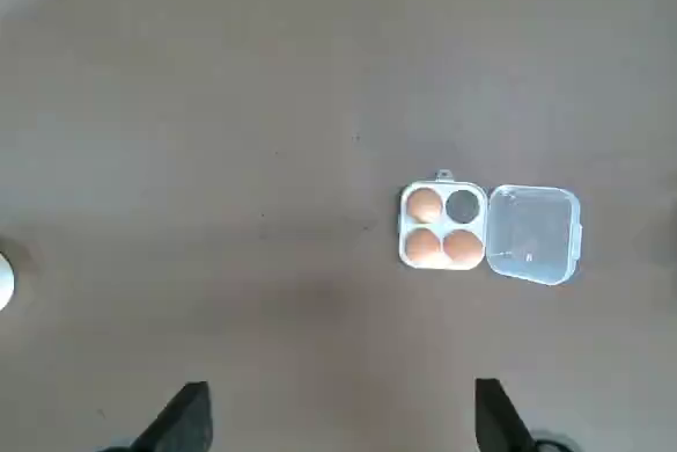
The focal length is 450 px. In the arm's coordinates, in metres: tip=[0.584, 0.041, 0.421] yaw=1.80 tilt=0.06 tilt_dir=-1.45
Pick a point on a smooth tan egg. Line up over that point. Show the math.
Smooth tan egg: at (422, 249)
Where the gripper would land: (384, 232)
Gap right in the image ≈ 0.046 m
Gap up in the image ≈ -0.015 m
Image right, in the arm's axes = (cos(yaw), sin(yaw)) = (cos(1.80), sin(1.80)) = (-0.227, 0.974)
Image up, in the arm's axes = (-sin(yaw), cos(yaw)) = (-0.974, -0.227)
Move = gap right × image right + gap up × image up = 0.046 × (-0.227, 0.974) + (-0.015) × (-0.974, -0.227) = (0.004, 0.048) m
Goal = tip + move = (0.584, 0.041) + (0.004, 0.048) = (0.588, 0.089) m
Length of the move = √(0.004² + 0.048²) = 0.048 m
Lined up already (within 0.02 m)? 0.048 ≥ 0.02, so no
